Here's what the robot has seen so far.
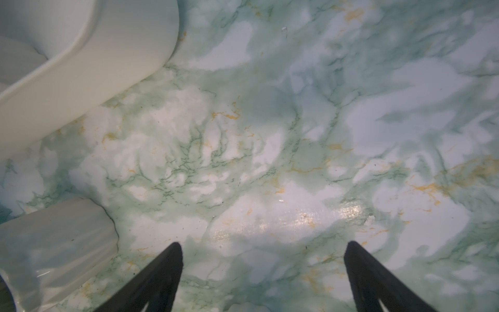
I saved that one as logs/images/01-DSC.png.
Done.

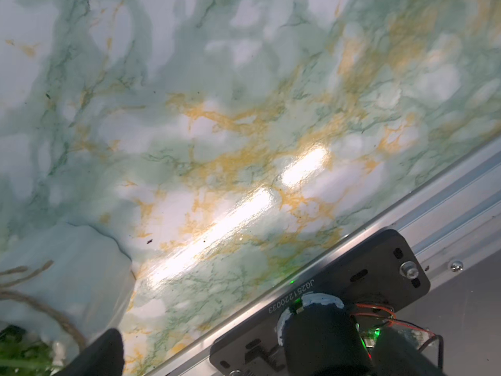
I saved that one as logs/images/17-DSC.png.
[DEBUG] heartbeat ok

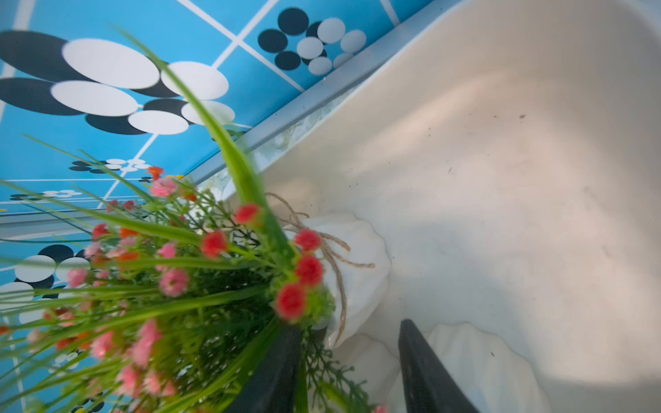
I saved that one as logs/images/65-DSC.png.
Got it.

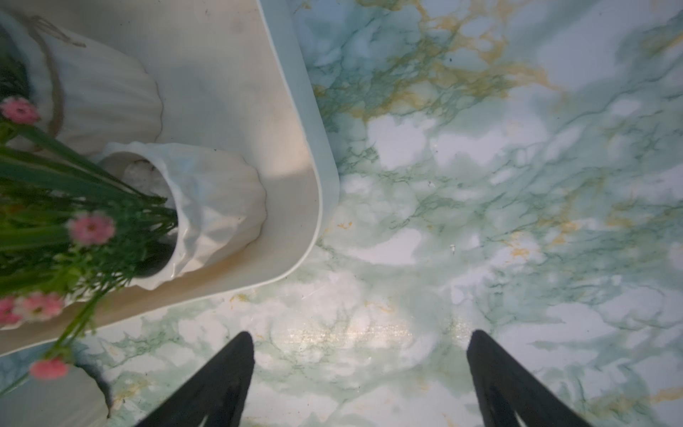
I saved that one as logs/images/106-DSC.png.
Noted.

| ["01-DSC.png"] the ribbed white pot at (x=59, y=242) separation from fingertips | 8.3in |
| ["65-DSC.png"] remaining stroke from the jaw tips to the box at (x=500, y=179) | 3.2in |
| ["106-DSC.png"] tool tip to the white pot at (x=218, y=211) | 4.9in |
